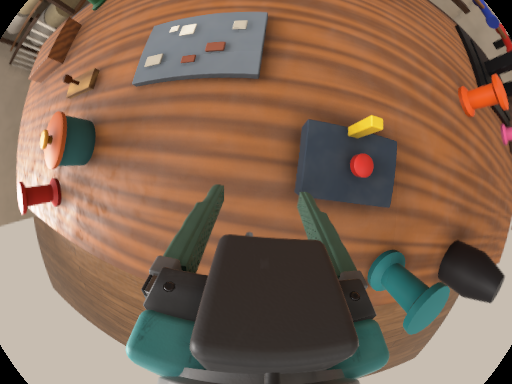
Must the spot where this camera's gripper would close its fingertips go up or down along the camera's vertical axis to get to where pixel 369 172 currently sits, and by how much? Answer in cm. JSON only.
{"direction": "up", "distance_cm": 2.5}

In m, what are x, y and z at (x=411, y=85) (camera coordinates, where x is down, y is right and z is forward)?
(-0.195, 0.284, 0.198)

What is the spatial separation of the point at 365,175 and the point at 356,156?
0.023 meters

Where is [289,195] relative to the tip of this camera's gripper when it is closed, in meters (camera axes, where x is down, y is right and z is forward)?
(0.001, 0.040, 0.069)

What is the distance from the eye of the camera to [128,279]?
1.244m

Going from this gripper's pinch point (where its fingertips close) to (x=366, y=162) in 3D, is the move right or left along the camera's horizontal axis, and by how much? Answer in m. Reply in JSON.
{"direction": "right", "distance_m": 0.112}

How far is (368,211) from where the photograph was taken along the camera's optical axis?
23.2 centimetres

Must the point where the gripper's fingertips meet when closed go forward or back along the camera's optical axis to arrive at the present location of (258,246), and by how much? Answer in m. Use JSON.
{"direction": "back", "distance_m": 0.123}

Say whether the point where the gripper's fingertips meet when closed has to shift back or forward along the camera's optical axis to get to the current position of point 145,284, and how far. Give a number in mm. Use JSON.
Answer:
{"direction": "back", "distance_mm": 111}

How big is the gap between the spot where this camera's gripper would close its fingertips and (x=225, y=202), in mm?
90

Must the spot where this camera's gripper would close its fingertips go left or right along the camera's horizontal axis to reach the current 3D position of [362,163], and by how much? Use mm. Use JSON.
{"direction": "right", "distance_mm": 107}

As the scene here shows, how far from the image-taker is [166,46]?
20.6 centimetres

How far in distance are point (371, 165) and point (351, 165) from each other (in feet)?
0.076

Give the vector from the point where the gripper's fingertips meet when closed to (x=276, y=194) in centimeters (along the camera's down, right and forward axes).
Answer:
(-0.1, 2.2, 7.0)

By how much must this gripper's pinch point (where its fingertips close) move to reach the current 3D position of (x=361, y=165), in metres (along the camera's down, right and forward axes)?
(-0.032, 0.106, -0.003)

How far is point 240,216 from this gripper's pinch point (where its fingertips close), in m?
0.087

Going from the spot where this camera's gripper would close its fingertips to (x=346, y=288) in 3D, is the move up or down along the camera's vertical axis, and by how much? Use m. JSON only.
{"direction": "down", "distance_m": 0.033}

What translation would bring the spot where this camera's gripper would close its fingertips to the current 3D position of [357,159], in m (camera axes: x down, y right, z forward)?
(-0.038, 0.102, -0.002)

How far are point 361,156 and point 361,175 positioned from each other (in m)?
0.020

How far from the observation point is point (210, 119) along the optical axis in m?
0.232
